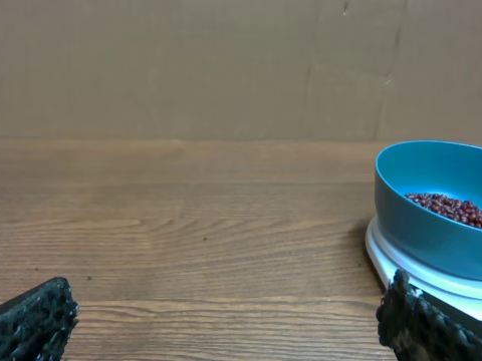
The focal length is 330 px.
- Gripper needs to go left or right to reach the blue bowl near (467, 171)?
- right
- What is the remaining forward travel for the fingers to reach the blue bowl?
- about 25.5 cm
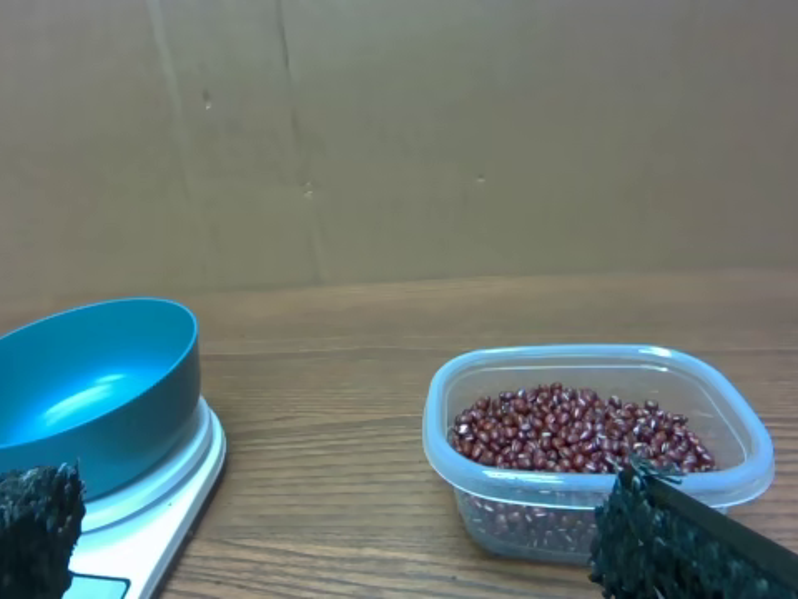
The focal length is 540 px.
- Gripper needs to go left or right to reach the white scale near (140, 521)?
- left
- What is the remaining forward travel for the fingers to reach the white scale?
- about 16.0 cm
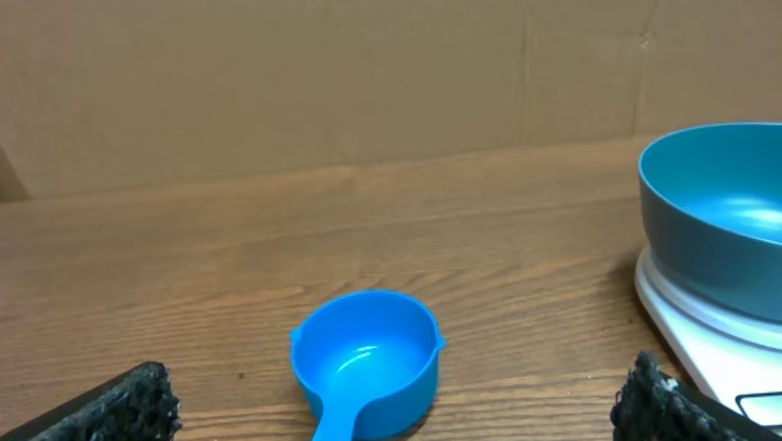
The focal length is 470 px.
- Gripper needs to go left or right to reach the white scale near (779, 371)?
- right
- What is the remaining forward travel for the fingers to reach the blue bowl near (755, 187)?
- about 25.7 cm
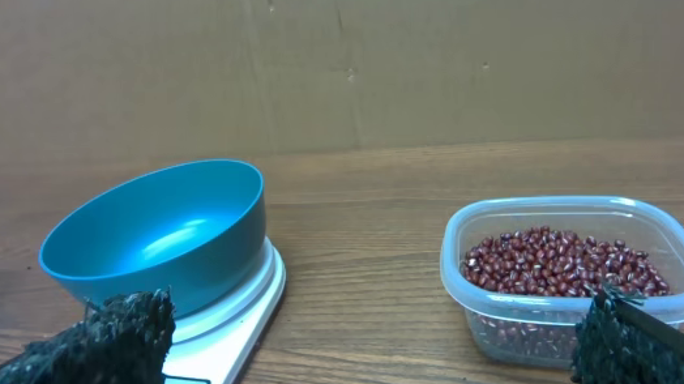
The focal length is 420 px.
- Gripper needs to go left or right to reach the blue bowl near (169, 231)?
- left
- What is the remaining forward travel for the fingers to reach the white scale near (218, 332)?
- about 16.1 cm
